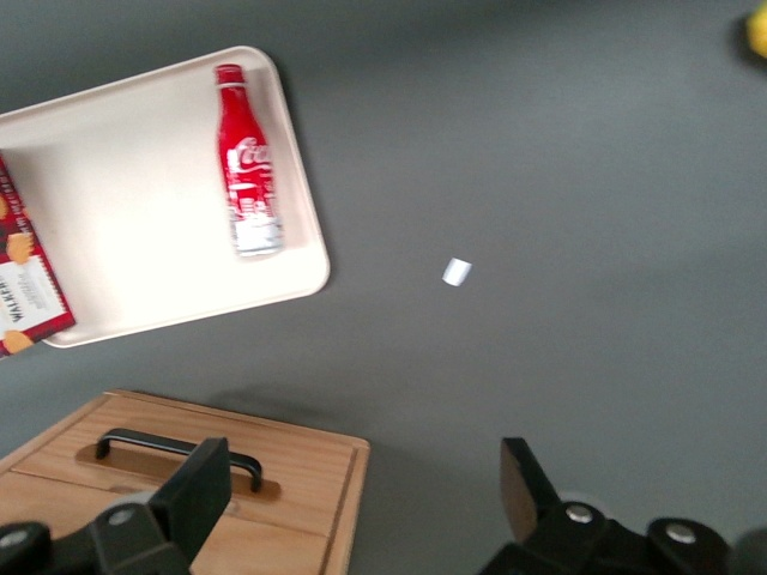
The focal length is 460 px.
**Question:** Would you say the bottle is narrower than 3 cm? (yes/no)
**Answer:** no

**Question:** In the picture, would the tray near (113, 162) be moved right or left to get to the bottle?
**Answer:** right

